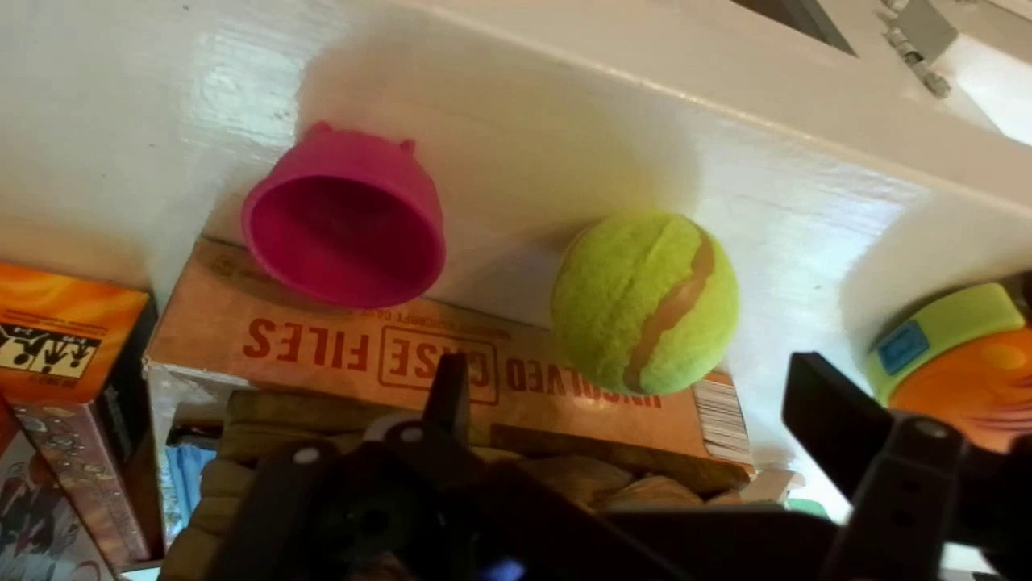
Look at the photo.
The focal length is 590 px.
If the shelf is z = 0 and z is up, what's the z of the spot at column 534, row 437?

Relative to the shelf, the height of the spot at column 534, row 437 is 2.6 inches.

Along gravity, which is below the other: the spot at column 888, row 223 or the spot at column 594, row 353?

Of the spot at column 888, row 223 and the spot at column 594, row 353, the spot at column 888, row 223 is lower.

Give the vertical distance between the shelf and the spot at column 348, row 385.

The spot at column 348, row 385 is 1.9 inches above the shelf.

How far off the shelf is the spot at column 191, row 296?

Relative to the shelf, the height of the spot at column 191, row 296 is 1.1 inches.

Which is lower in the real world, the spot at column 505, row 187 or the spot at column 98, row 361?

Of the spot at column 505, row 187 and the spot at column 98, row 361, the spot at column 505, row 187 is lower.

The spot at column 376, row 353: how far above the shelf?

Relative to the shelf, the height of the spot at column 376, row 353 is 1.3 inches.

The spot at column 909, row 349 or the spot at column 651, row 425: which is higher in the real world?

Of the spot at column 909, row 349 and the spot at column 651, row 425, the spot at column 651, row 425 is higher.

